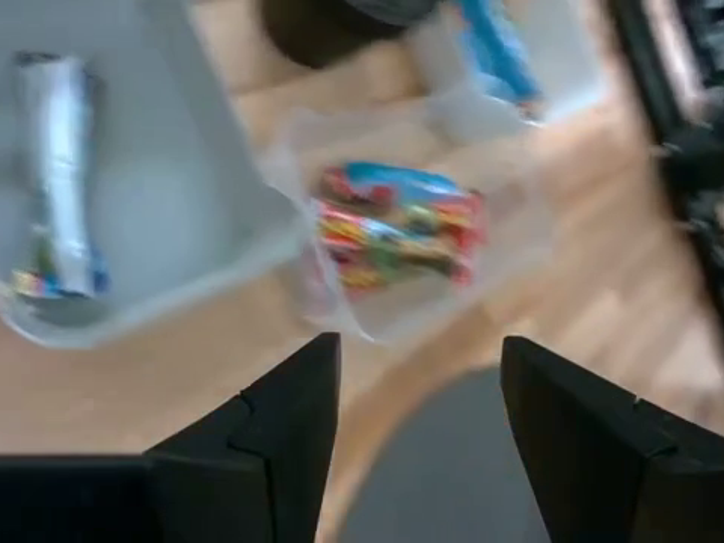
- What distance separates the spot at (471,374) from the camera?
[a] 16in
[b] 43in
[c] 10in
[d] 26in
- [a]
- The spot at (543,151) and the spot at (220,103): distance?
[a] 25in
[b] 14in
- [b]
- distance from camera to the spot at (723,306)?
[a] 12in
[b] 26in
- [b]
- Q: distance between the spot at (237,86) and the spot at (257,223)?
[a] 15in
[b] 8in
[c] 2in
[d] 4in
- [d]
